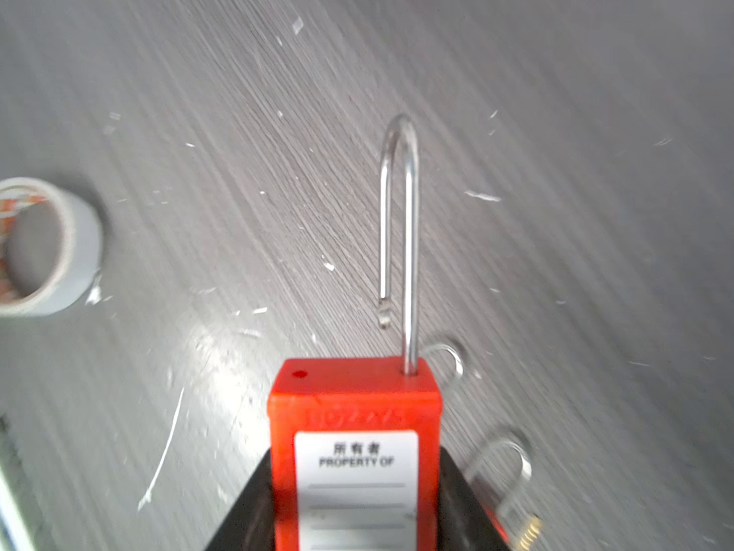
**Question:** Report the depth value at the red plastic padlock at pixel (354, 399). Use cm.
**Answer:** 7.3 centimeters.

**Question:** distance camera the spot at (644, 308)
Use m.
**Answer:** 0.227 meters.

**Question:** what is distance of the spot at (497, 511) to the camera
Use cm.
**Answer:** 22.0 centimeters.

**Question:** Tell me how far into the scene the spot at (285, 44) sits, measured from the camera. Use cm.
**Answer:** 25.9 centimeters.

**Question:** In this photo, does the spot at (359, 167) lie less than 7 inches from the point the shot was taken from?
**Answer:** No.

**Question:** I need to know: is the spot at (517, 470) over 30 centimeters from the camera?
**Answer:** No.

